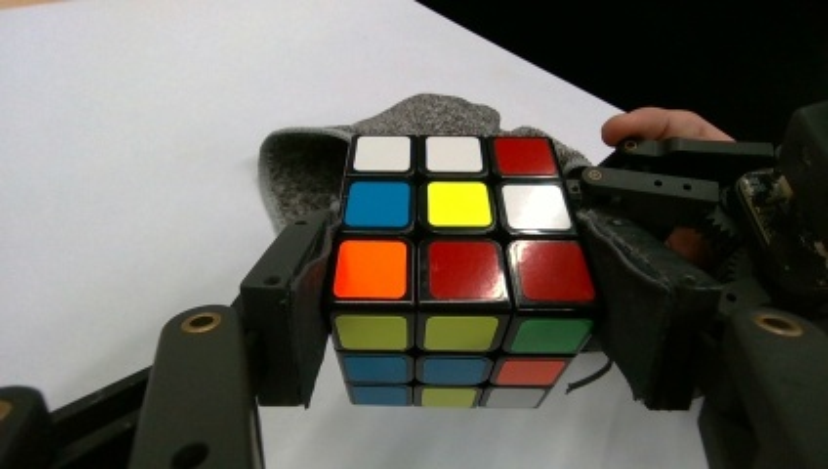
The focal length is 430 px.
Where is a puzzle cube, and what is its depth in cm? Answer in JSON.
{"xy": [459, 264], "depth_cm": 9.0}
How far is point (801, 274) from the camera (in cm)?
13.6
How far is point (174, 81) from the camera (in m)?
0.284
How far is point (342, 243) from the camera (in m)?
0.093
